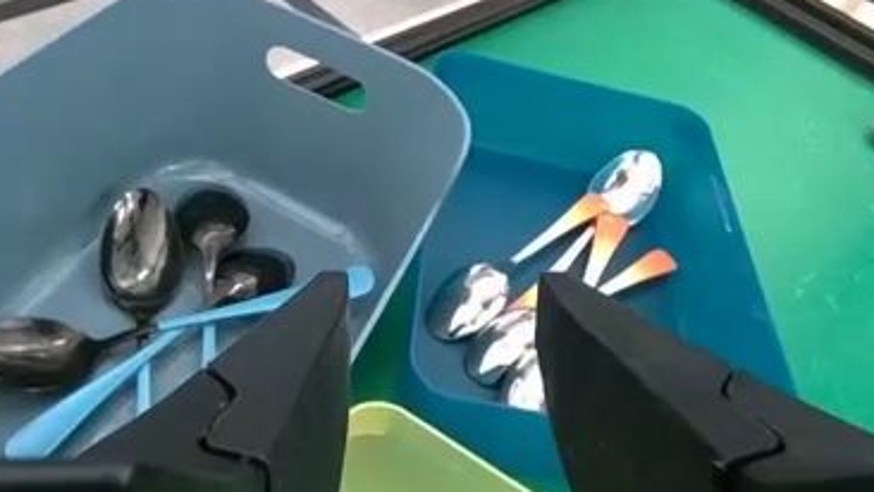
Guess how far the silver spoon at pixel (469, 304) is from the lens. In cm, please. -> Close to 42.9 cm.
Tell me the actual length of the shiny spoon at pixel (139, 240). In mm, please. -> Looks like 68 mm.
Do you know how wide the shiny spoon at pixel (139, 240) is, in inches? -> About 1.5 in across.
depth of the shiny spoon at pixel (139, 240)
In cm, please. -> That's 38.9 cm.
